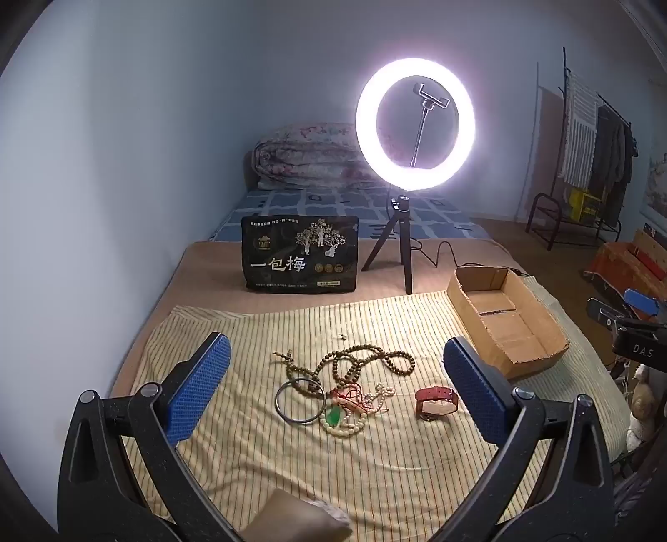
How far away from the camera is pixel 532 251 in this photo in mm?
1436

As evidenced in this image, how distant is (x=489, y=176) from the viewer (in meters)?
1.726

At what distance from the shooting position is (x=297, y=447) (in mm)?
257

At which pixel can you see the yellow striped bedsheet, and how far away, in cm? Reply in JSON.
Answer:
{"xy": [375, 458], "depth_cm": 24.6}

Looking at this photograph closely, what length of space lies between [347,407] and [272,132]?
1.200 meters

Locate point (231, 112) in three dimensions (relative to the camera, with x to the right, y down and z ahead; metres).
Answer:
(-0.425, -0.621, 0.868)

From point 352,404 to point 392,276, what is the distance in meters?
0.341

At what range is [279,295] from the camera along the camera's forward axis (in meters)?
0.517

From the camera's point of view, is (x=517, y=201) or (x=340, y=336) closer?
(x=340, y=336)

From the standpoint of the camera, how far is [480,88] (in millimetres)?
1345

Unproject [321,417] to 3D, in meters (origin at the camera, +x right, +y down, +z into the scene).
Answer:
(-0.017, 0.203, 0.295)

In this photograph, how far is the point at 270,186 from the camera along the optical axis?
1200mm

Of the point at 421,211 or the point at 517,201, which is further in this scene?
the point at 517,201

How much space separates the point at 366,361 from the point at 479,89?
2.022 metres

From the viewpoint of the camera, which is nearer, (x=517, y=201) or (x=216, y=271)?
(x=216, y=271)

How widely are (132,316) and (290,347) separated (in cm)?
32.3

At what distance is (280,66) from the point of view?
4.044 ft

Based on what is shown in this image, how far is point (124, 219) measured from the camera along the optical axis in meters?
0.358
